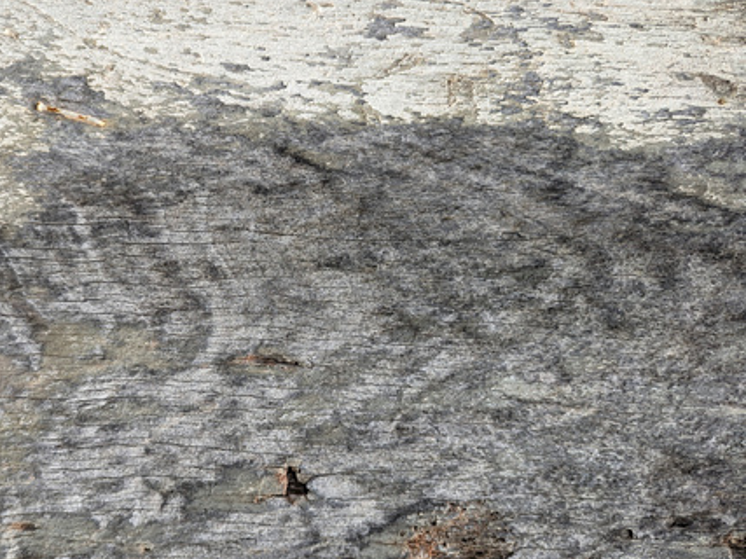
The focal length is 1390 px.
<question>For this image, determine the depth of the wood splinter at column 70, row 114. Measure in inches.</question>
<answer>about 19.4 inches</answer>
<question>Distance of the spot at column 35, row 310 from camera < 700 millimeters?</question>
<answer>yes</answer>
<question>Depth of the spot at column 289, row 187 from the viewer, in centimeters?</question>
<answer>about 46.9 centimeters</answer>
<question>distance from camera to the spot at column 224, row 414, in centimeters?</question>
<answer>about 42.7 centimeters</answer>
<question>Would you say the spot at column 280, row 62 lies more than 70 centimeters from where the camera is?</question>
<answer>no</answer>
